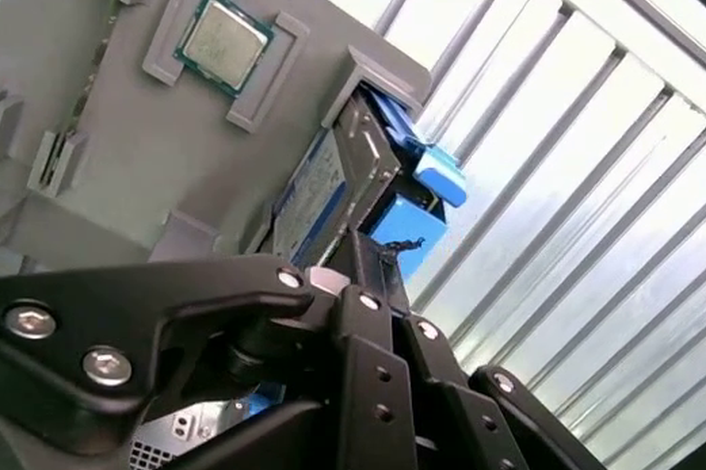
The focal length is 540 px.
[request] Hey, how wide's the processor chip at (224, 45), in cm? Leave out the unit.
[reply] 3.5
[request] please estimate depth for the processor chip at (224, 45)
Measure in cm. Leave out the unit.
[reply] 26.3
